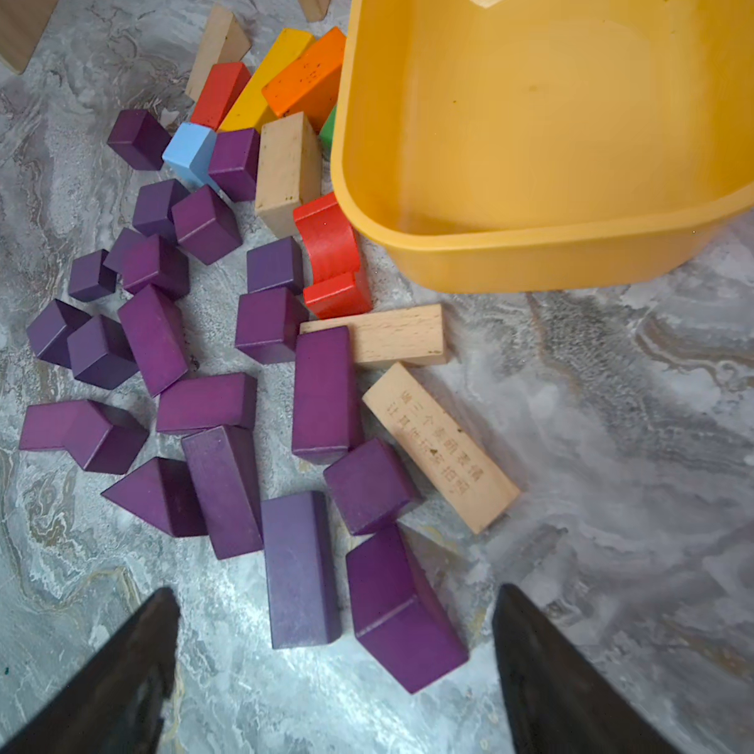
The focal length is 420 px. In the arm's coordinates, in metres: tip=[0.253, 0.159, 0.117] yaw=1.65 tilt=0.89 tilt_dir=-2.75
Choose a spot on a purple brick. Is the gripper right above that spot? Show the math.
Purple brick: at (405, 632)
Going straight down, the gripper lands at: (404, 582)
Error right in the picture ≈ -0.001 m
Error up in the picture ≈ -0.016 m
Picture right, in the arm's axes = (cos(yaw), sin(yaw)) = (cos(1.65), sin(1.65)) = (-0.079, 0.997)
Picture up, in the arm's axes = (-sin(yaw), cos(yaw)) = (-0.997, -0.079)
Move = error right × picture right + error up × picture up = -0.001 × (-0.079, 0.997) + (-0.016) × (-0.997, -0.079) = (0.016, 0.000) m
Goal = tip + move = (0.253, 0.159) + (0.016, 0.000) = (0.269, 0.159) m
Length of the move = √(0.016² + 0.000²) = 0.016 m
Lined up (within 0.02 m)? 0.016 < 0.02, so yes
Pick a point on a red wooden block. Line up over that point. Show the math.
Red wooden block: at (338, 296)
Going straight down, the gripper lands at: (404, 582)
Error right in the picture ≈ -0.025 m
Error up in the picture ≈ 0.122 m
Picture right, in the arm's axes = (cos(yaw), sin(yaw)) = (cos(1.65), sin(1.65)) = (-0.079, 0.997)
Picture up, in the arm's axes = (-sin(yaw), cos(yaw)) = (-0.997, -0.079)
Move = error right × picture right + error up × picture up = -0.025 × (-0.079, 0.997) + 0.122 × (-0.997, -0.079) = (-0.120, -0.035) m
Goal = tip + move = (0.253, 0.159) + (-0.120, -0.035) = (0.133, 0.124) m
Length of the move = √((-0.120)² + (-0.035)²) = 0.125 m
Lined up to begin with (within 0.02 m)? 0.125 ≥ 0.02, so no
